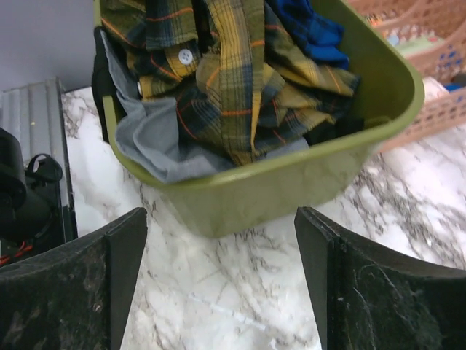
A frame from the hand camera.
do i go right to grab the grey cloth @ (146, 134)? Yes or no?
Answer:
No.
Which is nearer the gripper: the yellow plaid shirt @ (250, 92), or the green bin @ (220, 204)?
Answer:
The green bin.
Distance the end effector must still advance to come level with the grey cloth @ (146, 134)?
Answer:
8.4 cm.
